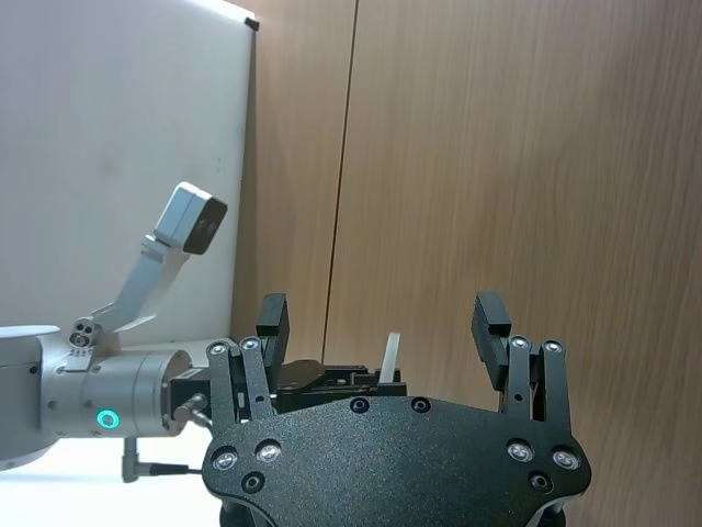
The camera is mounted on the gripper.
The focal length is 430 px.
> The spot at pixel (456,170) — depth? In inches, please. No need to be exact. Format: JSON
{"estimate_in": 19}
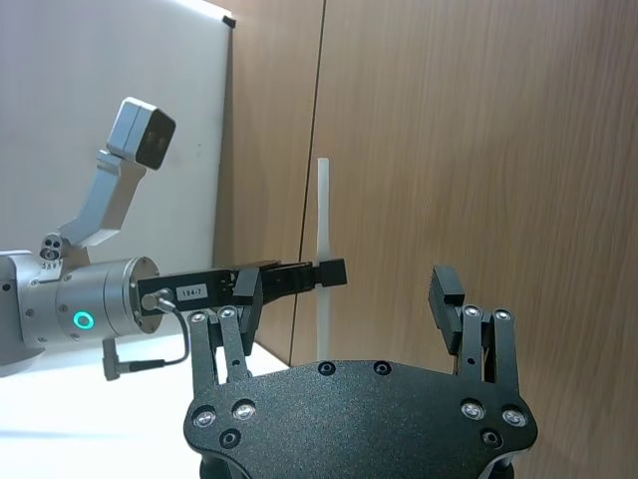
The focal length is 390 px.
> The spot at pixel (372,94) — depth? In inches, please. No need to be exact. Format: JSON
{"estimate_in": 21}
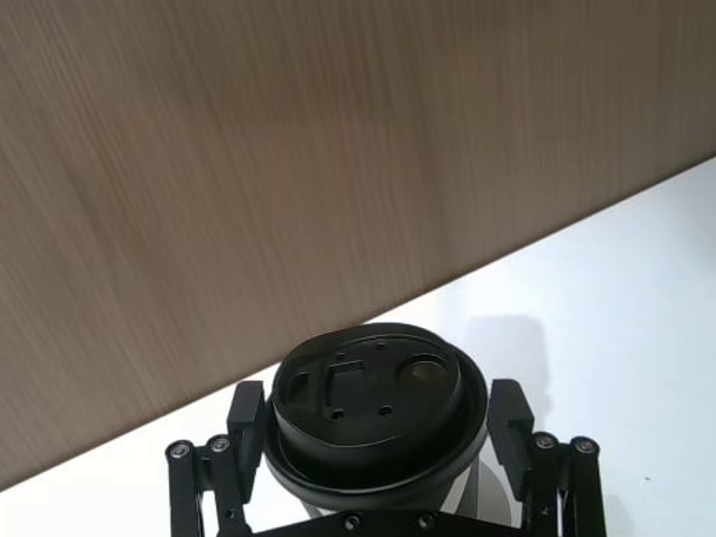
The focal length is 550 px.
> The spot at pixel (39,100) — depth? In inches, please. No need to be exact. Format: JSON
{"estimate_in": 11}
